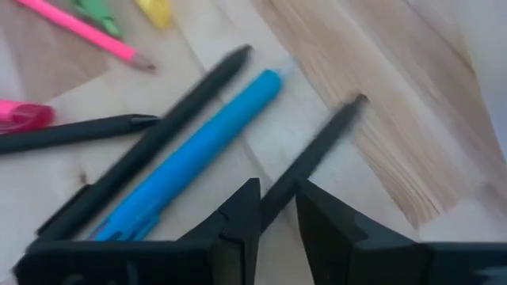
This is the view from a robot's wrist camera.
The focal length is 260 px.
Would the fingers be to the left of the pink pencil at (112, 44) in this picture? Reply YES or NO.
NO.
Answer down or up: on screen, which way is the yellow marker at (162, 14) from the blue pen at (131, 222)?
up
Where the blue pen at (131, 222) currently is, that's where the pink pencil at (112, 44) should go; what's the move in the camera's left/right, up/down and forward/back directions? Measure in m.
0.026 right, 0.086 down, 0.032 back
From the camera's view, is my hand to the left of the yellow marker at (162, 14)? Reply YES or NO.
NO.
